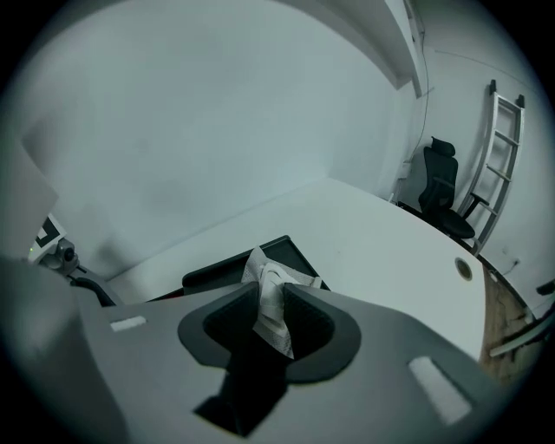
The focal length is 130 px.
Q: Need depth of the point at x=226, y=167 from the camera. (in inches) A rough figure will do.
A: 11 in.
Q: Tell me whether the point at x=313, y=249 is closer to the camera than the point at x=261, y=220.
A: yep
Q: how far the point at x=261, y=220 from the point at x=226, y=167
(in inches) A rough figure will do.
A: approx 6 in
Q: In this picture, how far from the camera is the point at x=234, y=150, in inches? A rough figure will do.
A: The camera is 10 in from the point at x=234, y=150.
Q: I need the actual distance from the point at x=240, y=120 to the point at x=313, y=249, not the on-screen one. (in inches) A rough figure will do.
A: It's about 12 in.
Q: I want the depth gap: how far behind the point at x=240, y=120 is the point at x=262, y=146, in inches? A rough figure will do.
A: Something like 2 in.
